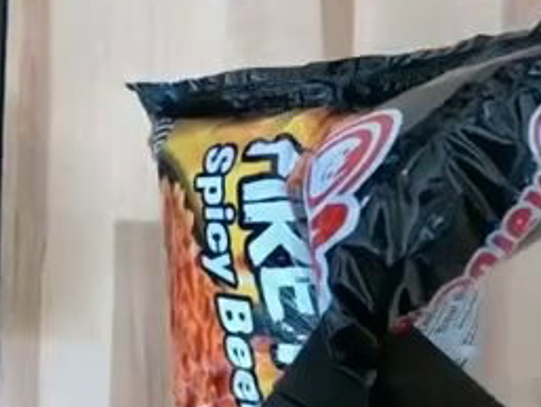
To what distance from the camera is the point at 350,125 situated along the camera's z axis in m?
0.10

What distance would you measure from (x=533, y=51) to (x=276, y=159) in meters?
0.04

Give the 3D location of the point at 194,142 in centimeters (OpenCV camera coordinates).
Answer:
(-1.4, -1.1, 12.9)

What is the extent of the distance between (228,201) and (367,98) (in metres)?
0.03

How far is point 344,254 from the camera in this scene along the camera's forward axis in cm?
9.6

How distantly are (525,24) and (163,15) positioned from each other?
119 mm

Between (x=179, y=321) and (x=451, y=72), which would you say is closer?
(x=451, y=72)

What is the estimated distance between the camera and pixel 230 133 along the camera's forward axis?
0.12 metres

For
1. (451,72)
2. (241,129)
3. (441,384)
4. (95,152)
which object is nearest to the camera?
(441,384)

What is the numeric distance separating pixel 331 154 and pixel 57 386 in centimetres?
18.1

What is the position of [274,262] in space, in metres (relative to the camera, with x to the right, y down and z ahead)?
(0.001, 0.010, 0.114)

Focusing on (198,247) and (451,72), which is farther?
(198,247)

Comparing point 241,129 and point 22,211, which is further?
point 22,211

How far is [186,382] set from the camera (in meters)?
0.13

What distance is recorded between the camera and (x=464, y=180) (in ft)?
0.29

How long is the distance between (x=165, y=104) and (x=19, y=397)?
6.40 inches

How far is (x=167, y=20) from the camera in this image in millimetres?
236

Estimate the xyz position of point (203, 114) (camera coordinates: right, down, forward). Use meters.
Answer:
(-0.013, -0.017, 0.133)

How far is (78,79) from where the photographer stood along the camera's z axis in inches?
9.84

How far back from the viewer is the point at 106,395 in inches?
9.29

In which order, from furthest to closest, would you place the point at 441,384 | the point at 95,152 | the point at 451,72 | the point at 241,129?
the point at 95,152, the point at 241,129, the point at 451,72, the point at 441,384

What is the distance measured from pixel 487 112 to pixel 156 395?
172mm

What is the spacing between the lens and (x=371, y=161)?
0.10 meters
